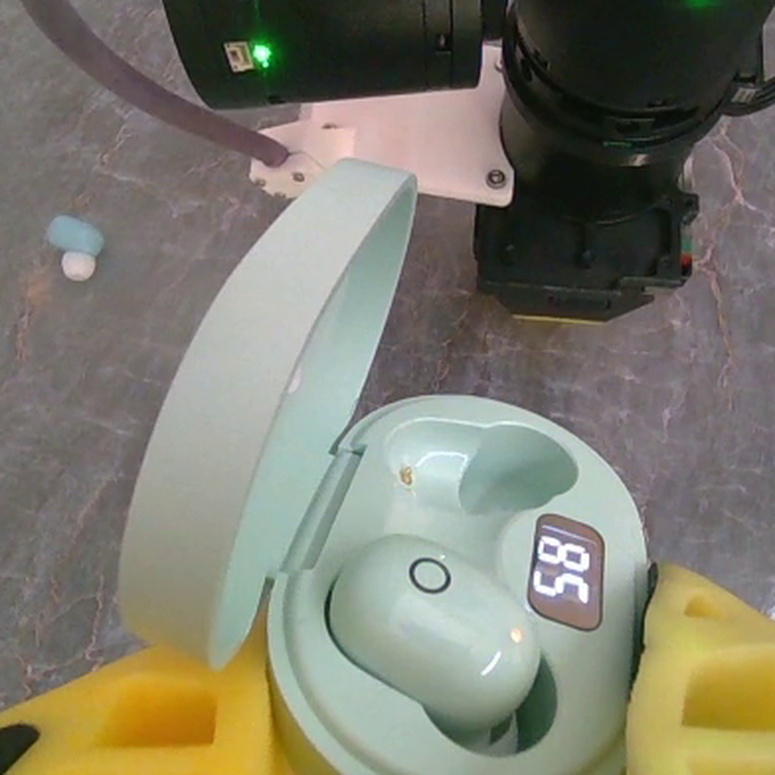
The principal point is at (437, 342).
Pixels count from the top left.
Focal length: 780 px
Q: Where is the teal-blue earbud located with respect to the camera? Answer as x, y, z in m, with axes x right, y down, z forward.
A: [-0.141, -0.038, 0.300]
